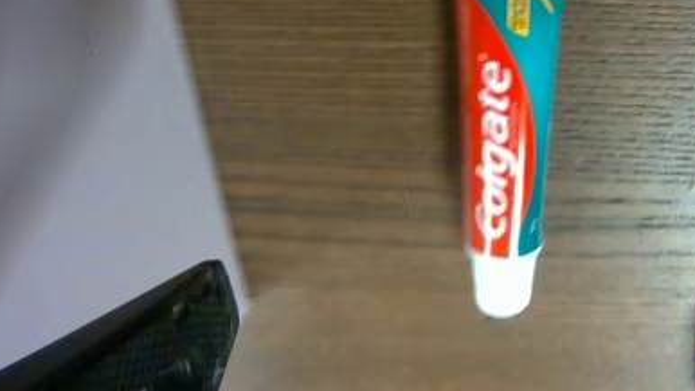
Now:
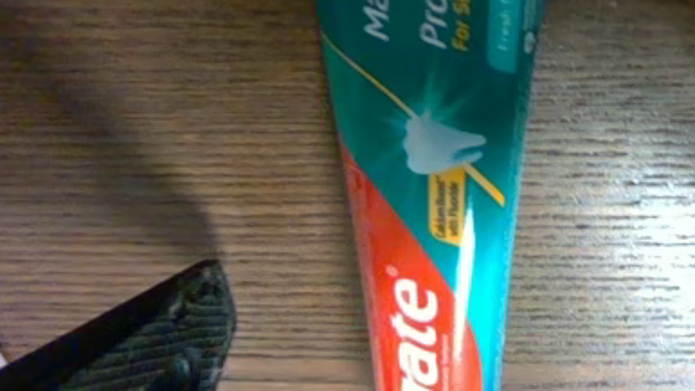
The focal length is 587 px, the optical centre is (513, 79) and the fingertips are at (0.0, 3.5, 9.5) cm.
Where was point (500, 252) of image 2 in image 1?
[552, 45]
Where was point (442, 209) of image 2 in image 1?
[515, 10]
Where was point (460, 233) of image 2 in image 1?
[526, 27]
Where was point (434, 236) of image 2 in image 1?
[510, 30]
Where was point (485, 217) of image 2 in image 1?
[542, 18]
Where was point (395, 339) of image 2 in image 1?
[480, 109]
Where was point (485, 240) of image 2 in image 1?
[542, 35]
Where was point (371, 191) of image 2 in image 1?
[473, 2]
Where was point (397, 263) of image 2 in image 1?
[486, 51]
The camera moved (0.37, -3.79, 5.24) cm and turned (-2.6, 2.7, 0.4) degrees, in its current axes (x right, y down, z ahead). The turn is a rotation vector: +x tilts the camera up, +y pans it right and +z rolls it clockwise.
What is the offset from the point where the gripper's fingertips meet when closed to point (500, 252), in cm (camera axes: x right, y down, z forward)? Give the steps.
Match in image 1: (552, 45)
Lens distortion: small
Corrected for the turn = (552, 45) rotated by (2.6, -2.7, -0.4) degrees = (524, 18)
Shift in y = 18 − 252 = -234 px
Pixels from centre = 18 − 79 = -61 px
Depth = (focal length × move down − pixels from centre × move ahead) / shift = (587 × (-3.79) − (-61) × 5.24) / (-234) = (-2224.73 − (-319.64)) / (-234) = -1905.09 / (-234) = 8.1 cm
Right of the camera = (x − centre x) × depth / focal length = (500 − 513) × 8.1 / 587 = -0.2 cm
Down from the camera = (y − centre y) × depth / focal length = (252 − 79) × 8.1 / 587 = 2.4 cm
Offset = (right, down, depth) − fingertips = (-0.2, 2.4, 8.1) − (0.0, 3.5, 9.5) = (-0.2, -1.1, -1.4) cm
Between the fingers? maybe
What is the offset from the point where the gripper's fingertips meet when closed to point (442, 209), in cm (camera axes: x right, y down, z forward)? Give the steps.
Match in image 1: (515, 10)
Lens distortion: small
Corrected for the turn = (515, 10) rotated by (2.6, -2.7, -0.4) degrees = (487, -17)
Shift in y = -17 − 209 = -226 px
Pixels from centre = -17 − 79 = -96 px
Depth = (focal length × move down − pixels from centre × move ahead) / shift = (587 × (-3.79) − (-96) × 5.24) / (-226) = (-2224.73 − (-503.04)) / (-226) = -1721.69 / (-226) = 7.6 cm
Right of the camera = (x − centre x) × depth / focal length = (442 − 513) × 7.6 / 587 = -0.9 cm
Down from the camera = (y − centre y) × depth / focal length = (209 − 79) × 7.6 / 587 = 1.7 cm
Offset = (right, down, depth) − fingertips = (-0.9, 1.7, 7.6) − (0.0, 3.5, 9.5) = (-0.9, -1.8, -1.9) cm
Between the fingers? no
